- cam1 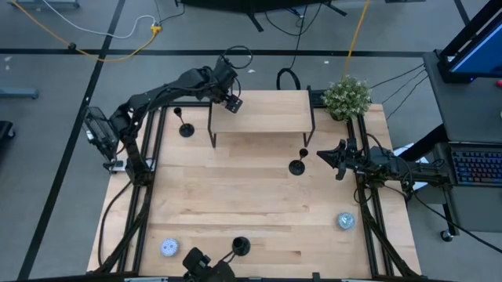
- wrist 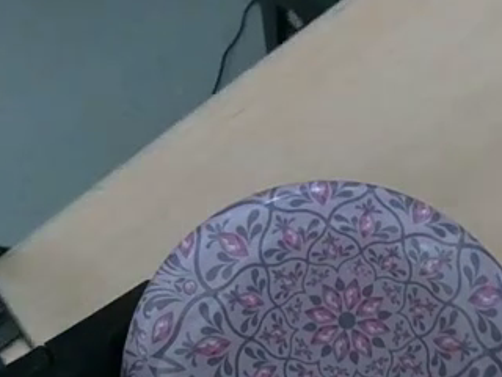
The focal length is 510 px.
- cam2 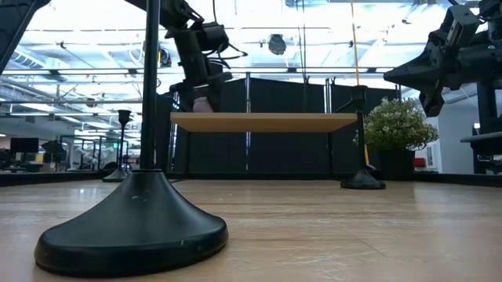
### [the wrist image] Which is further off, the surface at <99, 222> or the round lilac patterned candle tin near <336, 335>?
surface at <99, 222>

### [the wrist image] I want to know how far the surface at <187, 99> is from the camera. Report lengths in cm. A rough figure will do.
117

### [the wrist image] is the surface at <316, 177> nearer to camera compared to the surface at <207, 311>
no

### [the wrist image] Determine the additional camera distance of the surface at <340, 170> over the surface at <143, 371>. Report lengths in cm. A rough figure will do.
6

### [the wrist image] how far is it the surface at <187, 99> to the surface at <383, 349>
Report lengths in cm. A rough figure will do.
114

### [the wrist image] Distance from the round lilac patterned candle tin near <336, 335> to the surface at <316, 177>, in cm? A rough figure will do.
6

